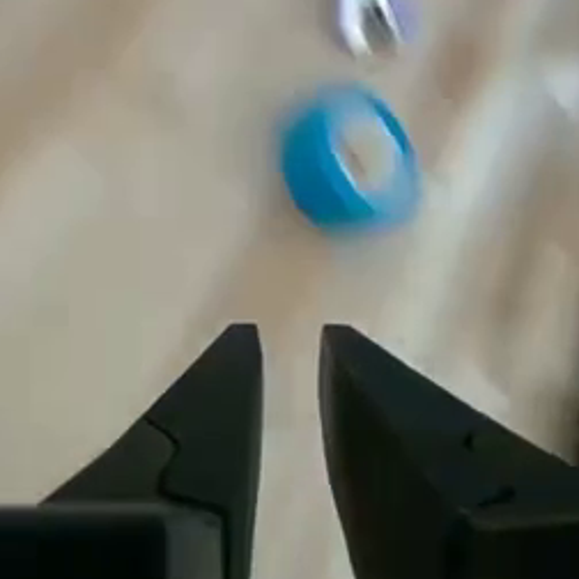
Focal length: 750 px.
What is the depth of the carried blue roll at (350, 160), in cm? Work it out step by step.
Real size ≈ 6.5 cm
Edge pixels: (350, 86), (350, 228)
Size in the image = 228 − 86 = 142 px
Distance from the camera = focal length × real size ÷ size in the image = 750 × 6.5 ÷ 142 = 34.3 cm
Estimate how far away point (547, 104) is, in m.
0.485
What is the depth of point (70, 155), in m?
0.276
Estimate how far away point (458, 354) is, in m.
0.375
